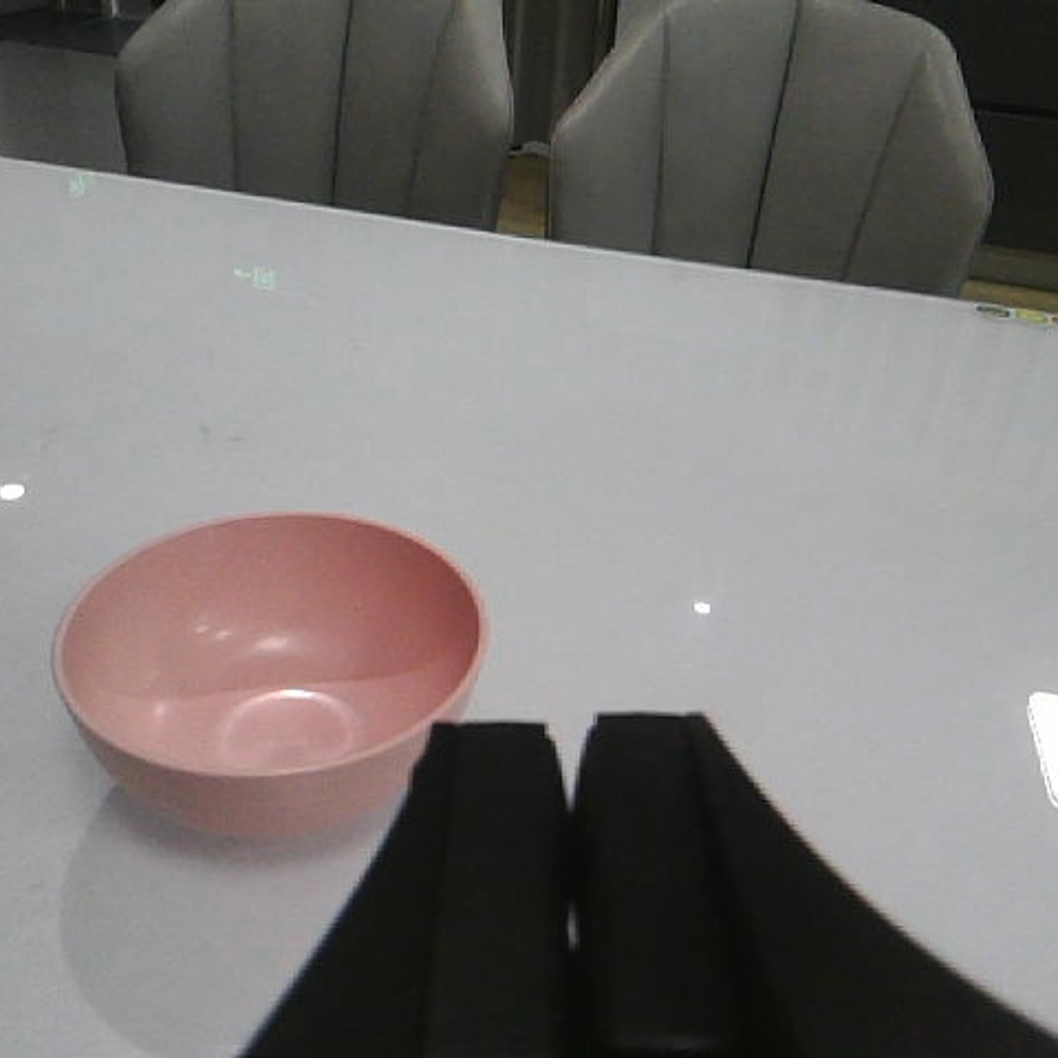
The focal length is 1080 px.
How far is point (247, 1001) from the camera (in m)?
0.306
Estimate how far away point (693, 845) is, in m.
0.095
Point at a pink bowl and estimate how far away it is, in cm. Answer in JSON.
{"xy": [258, 666], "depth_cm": 40.1}
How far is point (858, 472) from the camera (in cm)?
59.8
